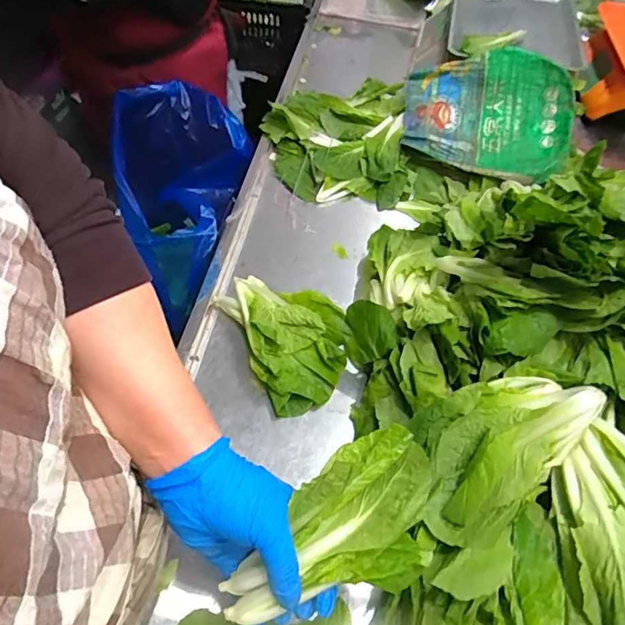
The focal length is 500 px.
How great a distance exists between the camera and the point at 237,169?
887 mm

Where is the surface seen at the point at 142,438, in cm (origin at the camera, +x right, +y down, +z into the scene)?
(-11.7, 8.7, 34.7)

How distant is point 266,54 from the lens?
132.8 centimetres

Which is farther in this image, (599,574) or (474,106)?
(474,106)

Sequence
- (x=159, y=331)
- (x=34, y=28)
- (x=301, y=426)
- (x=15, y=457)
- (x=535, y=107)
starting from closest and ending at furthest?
(x=15, y=457) → (x=159, y=331) → (x=301, y=426) → (x=34, y=28) → (x=535, y=107)

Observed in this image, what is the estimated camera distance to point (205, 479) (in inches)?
13.40

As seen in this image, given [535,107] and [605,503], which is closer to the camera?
[605,503]

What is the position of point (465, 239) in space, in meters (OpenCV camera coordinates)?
(0.205, -0.098, 0.676)

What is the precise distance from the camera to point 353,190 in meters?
0.82

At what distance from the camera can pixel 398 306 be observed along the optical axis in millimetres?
623

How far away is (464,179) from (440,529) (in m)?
0.59

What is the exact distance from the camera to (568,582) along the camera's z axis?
40.9 centimetres

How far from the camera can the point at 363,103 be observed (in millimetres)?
976

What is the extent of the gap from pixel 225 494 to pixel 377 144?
675mm

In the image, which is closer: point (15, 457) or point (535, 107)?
point (15, 457)

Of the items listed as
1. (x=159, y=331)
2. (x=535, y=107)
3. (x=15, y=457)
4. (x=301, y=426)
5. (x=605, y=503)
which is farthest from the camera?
(x=535, y=107)

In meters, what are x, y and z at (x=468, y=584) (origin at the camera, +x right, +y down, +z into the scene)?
(0.122, 0.212, 0.393)

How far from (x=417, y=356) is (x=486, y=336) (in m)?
0.08

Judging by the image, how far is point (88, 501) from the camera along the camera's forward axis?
28.6 centimetres

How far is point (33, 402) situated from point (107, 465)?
11.3 centimetres

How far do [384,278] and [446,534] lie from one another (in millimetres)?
338

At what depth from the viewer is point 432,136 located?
857mm

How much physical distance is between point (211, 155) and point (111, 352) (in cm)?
65.5
